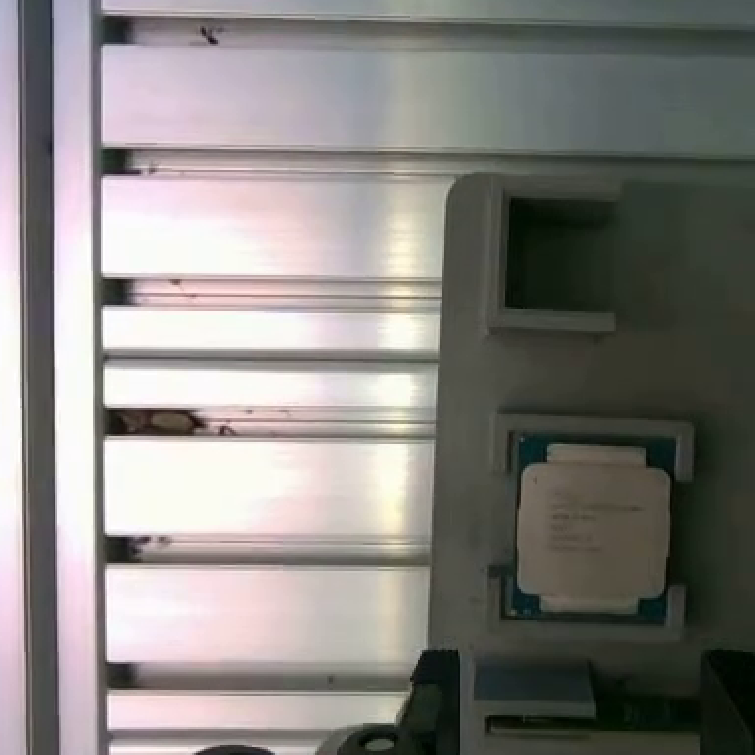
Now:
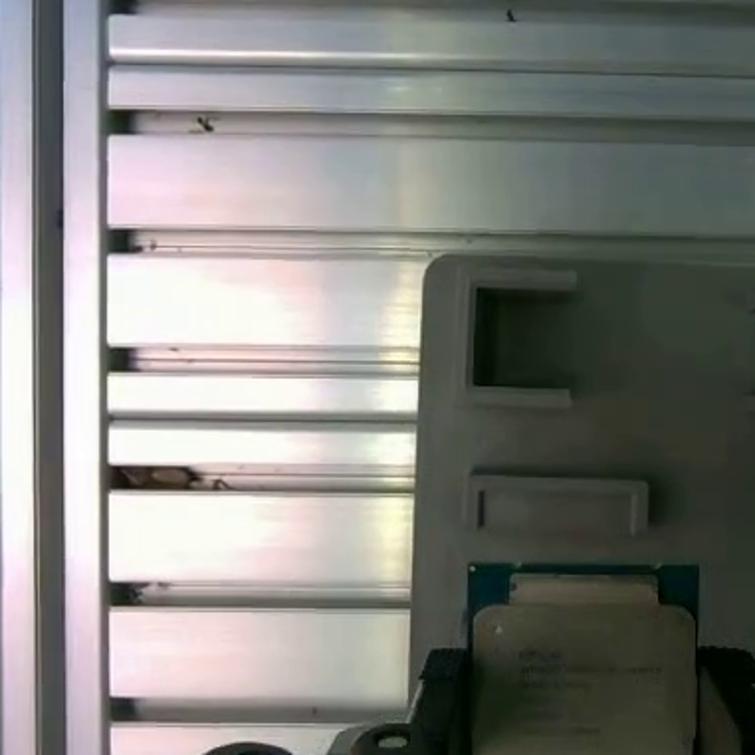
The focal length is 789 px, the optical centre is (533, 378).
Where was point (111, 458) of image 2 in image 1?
[107, 401]
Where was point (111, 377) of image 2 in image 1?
[107, 312]
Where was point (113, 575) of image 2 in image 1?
[110, 529]
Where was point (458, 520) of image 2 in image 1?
[485, 466]
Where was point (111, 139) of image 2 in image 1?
[105, 49]
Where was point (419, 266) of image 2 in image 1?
[440, 188]
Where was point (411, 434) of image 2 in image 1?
[430, 374]
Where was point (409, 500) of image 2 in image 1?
[428, 446]
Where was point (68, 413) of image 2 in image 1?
[59, 352]
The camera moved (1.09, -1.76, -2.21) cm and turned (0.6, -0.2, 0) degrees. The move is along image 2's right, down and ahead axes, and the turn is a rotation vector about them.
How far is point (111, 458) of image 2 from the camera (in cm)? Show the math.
Match in image 1: (107, 401)
Lens distortion: small
Without the rotation = (107, 401) rotated by (-0.6, 0.2, 0) degrees = (110, 409)
Parallax in y = 409 - 458 = -49 px
Pixels from centre = 409 - 378 = 31 px
Depth = (focal length * move down - pixels from centre * move ahead) / parallax = (789 * (-1.76) - 31 * (-2.21)) / (-49) = (-1388.64 - (-68.51)) / (-49) = -1320.13 / (-49) = 26.9 cm
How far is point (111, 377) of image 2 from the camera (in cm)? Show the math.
Match in image 1: (107, 312)
Lens distortion: small
Without the rotation = (107, 312) rotated by (-0.6, 0.2, 0) degrees = (111, 320)
Parallax in y = 320 - 377 = -57 px
Pixels from centre = 320 - 378 = -58 px
Depth = (focal length * move down - pixels from centre * move ahead) / parallax = (789 * (-1.76) - (-58) * (-2.21)) / (-57) = (-1388.64 - 128.18) / (-57) = -1516.82 / (-57) = 26.6 cm
